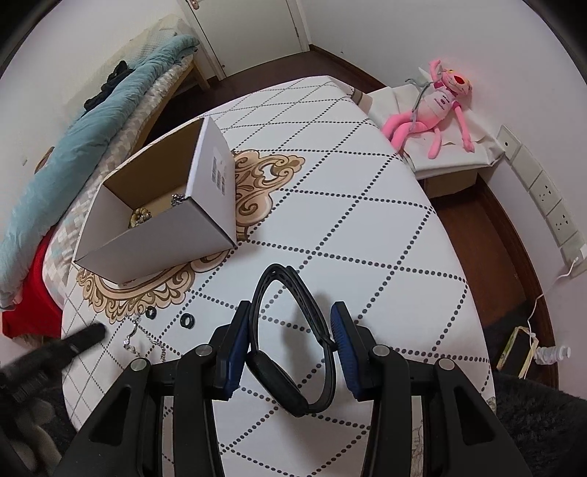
camera-nearest of the pink plush toy at (437, 106) and the open cardboard box at (165, 242): The open cardboard box
sensor-to-white dotted table at (349, 220) distance: 6.9 in
point (125, 270) depth estimate: 7.4 in
3D distance between the pink plush toy at (437, 106) and point (125, 270): 30.8 in
point (303, 188) depth from viewpoint: 7.9 in
